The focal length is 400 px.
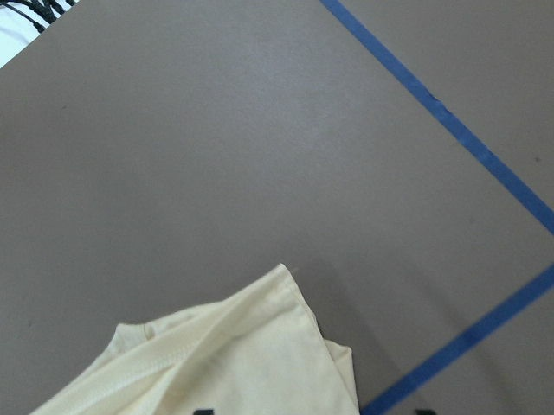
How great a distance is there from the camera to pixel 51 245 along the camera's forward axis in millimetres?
305

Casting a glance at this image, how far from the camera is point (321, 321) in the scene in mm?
253

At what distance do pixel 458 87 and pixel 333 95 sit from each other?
0.270 ft

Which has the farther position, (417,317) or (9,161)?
(9,161)

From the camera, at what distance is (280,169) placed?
27.9 centimetres

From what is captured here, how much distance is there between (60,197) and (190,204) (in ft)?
0.362

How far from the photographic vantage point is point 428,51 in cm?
27.5

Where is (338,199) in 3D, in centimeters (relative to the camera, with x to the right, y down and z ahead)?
(4.0, -0.5, 26.7)

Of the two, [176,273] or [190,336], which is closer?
[190,336]

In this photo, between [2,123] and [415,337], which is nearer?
[415,337]

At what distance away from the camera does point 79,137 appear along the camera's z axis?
321mm

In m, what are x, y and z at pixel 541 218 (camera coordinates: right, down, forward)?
(0.158, 0.007, 0.239)

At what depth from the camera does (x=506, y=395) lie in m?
0.224

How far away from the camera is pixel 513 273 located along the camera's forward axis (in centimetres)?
23.6

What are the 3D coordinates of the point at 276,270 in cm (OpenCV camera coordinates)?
(-0.1, 4.2, 26.1)

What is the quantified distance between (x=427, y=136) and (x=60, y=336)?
29.2 cm

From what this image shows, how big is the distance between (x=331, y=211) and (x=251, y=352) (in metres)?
0.103

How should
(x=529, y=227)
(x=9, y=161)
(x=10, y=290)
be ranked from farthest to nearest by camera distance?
(x=9, y=161) → (x=10, y=290) → (x=529, y=227)

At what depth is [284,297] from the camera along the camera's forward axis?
252 millimetres

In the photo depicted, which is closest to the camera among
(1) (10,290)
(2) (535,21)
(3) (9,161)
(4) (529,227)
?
(4) (529,227)

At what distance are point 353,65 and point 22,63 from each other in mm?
286

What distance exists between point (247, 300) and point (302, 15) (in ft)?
0.696

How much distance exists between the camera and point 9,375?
11.43 inches
